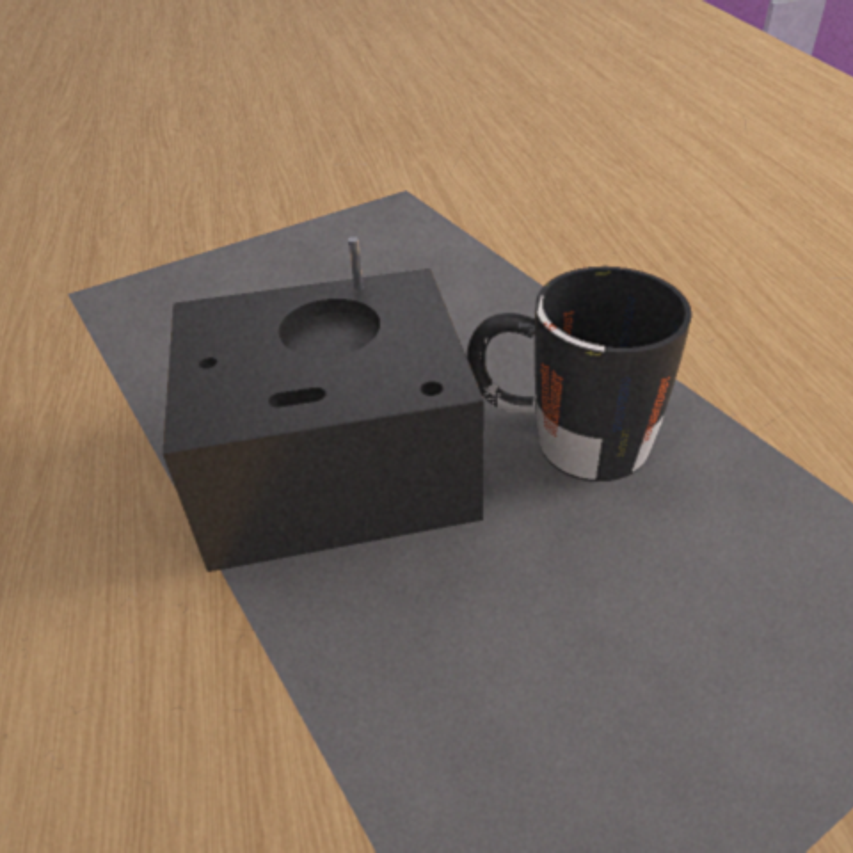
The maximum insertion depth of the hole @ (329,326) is 0.8 centimetres.
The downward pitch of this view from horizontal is 42 deg.
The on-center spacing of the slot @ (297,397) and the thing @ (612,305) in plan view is 15.1 centimetres.
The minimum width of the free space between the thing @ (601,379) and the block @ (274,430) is 0.8 centimetres.
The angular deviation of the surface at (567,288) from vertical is 1 deg.
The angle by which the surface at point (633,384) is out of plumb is 2 deg.
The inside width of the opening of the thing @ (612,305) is 6.6 centimetres.
